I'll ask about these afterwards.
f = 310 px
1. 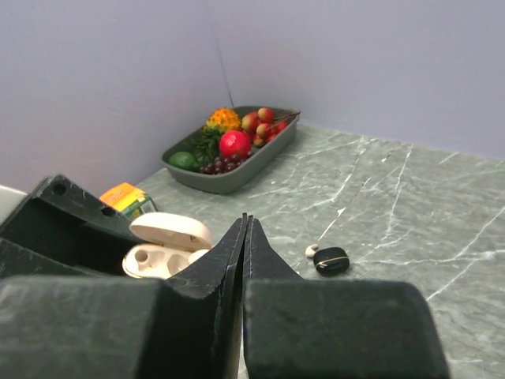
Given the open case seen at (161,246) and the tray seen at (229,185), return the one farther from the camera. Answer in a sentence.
That's the tray.
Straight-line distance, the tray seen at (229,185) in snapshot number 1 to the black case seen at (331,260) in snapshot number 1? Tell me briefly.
Approximately 29.1cm.
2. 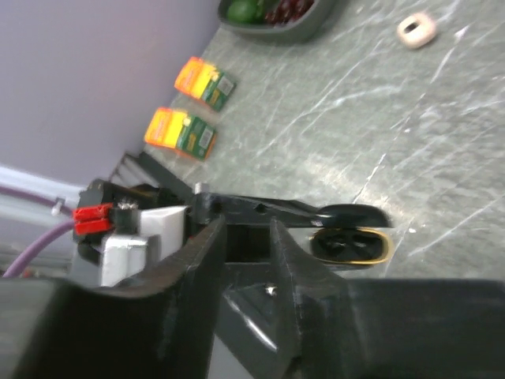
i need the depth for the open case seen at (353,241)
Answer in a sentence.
The depth is 20.9cm.
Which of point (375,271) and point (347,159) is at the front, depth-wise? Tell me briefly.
Point (375,271), it seems.
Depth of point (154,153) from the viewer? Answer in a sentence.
That's 71.4cm.
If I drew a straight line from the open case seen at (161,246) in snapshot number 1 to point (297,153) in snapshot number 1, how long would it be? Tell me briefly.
62.3cm or so.
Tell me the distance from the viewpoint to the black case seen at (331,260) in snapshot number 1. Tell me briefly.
Somewhere near 46.9cm.
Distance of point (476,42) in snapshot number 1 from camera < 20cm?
nope
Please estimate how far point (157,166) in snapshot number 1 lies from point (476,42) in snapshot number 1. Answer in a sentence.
That's roughly 77.9cm.
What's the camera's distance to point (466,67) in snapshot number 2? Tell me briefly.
Roughly 42.3cm.
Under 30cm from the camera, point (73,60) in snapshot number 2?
nope
